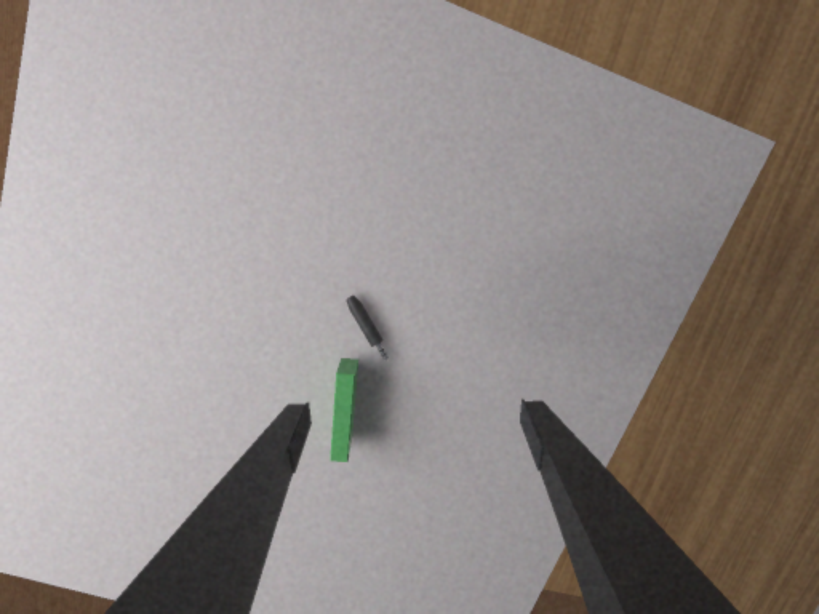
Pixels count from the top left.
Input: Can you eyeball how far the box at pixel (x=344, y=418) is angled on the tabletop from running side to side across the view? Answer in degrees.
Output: 84°
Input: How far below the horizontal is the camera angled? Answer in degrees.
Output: 76°
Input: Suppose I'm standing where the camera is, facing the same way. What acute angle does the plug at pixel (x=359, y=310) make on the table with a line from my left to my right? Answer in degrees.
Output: 62°
